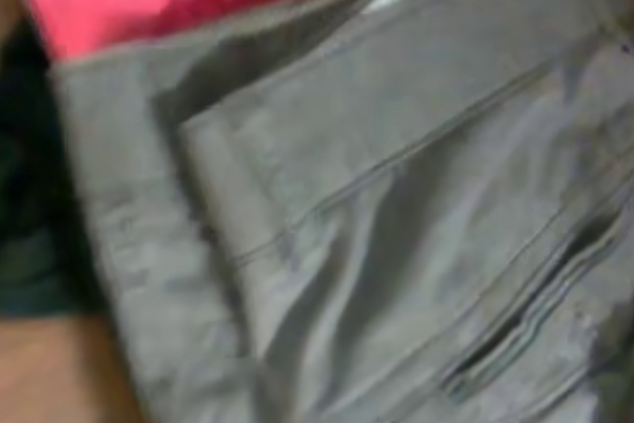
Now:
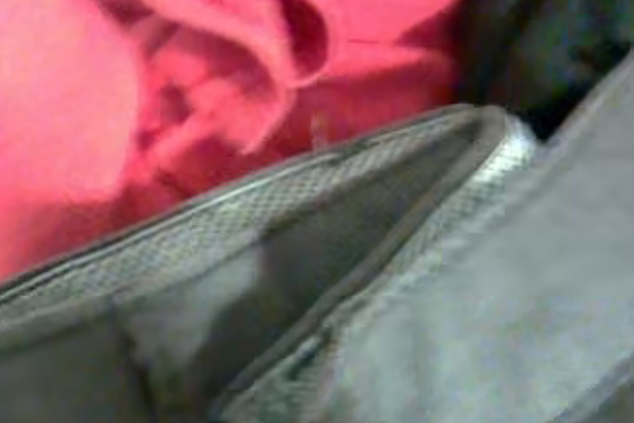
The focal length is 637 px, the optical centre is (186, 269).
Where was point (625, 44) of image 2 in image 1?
out of view
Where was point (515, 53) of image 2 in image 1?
out of view
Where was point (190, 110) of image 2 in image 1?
out of view
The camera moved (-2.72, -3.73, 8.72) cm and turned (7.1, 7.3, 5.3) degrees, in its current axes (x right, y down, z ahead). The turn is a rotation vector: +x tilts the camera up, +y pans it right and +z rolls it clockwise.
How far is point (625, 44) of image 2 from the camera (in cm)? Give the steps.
Same point in image 1: out of view, so can't triangulate
Estimated depth ≈ 14.9 cm
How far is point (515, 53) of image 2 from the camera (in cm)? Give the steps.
Same point in image 1: out of view, so can't triangulate
Estimated depth ≈ 14.0 cm
